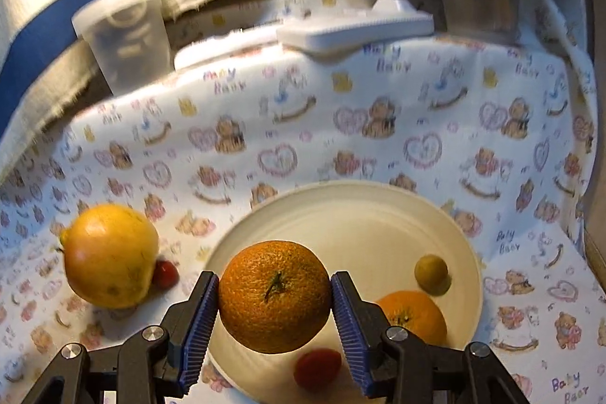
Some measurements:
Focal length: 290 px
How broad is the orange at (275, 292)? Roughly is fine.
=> 44 millimeters.
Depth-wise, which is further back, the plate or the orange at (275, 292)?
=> The plate.
